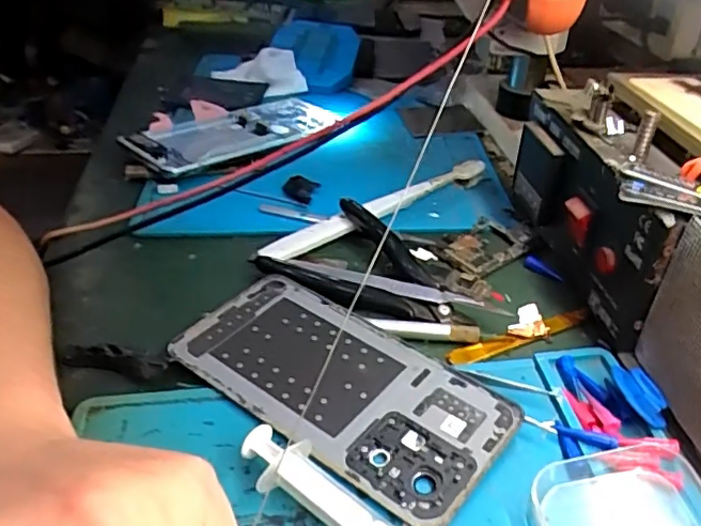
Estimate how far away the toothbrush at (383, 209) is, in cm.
40.2
